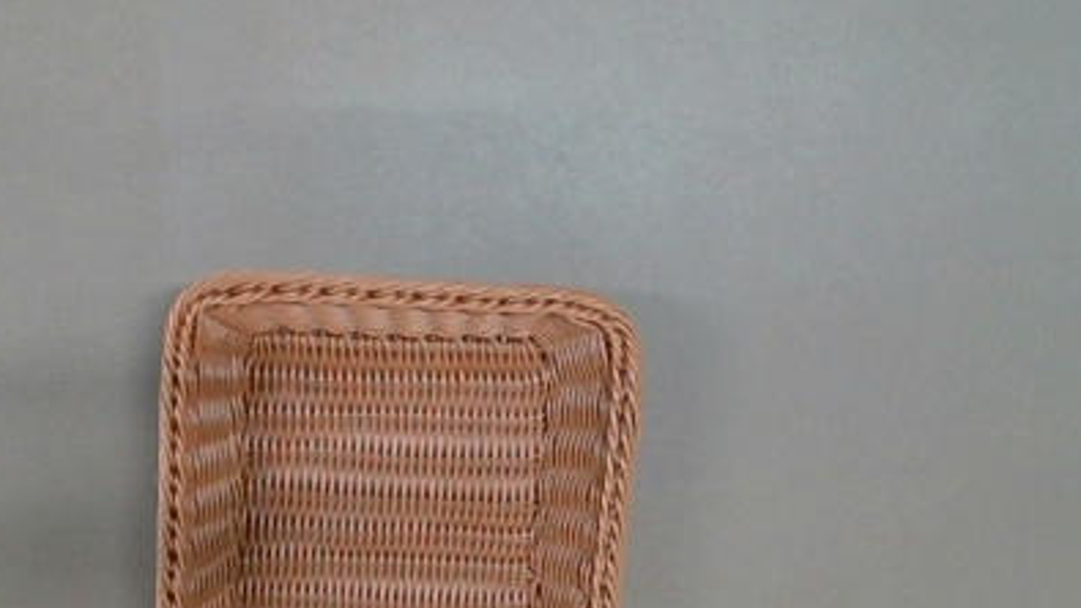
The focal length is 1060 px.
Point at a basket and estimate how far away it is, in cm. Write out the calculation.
Pixel: (395, 458)
Edges: (161, 581), (618, 597)
Size in the image = sqrt((618 - 161)^2 + (597 - 581)^2) = 457 px
True size ≈ 24.1 cm
Distance = focal length * true size / size in the image = 1060 * 24.1 / 457 = 55.9 cm
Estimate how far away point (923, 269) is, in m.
0.604
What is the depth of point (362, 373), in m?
0.596
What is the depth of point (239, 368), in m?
0.584
